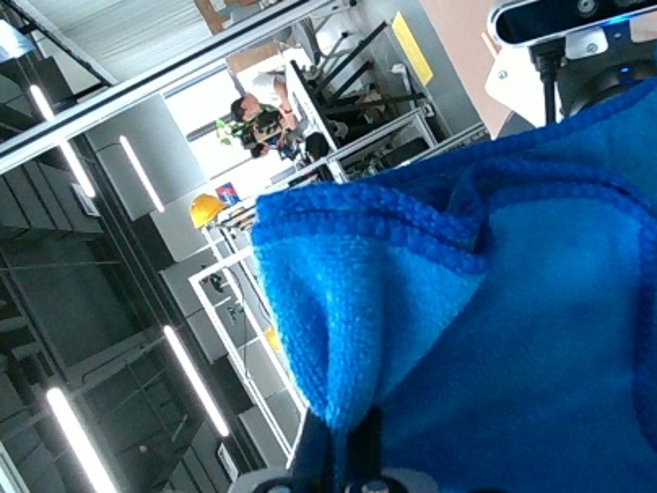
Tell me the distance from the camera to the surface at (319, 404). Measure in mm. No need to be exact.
144
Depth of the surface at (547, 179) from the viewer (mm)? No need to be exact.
160
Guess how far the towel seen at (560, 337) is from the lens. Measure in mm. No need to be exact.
161
